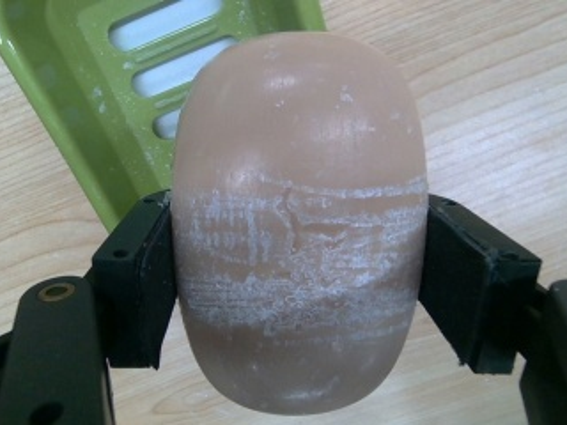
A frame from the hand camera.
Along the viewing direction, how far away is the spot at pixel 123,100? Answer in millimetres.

144 mm

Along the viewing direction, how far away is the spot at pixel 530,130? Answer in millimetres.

172 mm

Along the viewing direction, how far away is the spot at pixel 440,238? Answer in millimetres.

82 mm

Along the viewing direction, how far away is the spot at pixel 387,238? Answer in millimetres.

74 mm

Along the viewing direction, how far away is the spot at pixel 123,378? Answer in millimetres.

212 mm

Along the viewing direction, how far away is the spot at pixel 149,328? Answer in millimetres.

73 mm

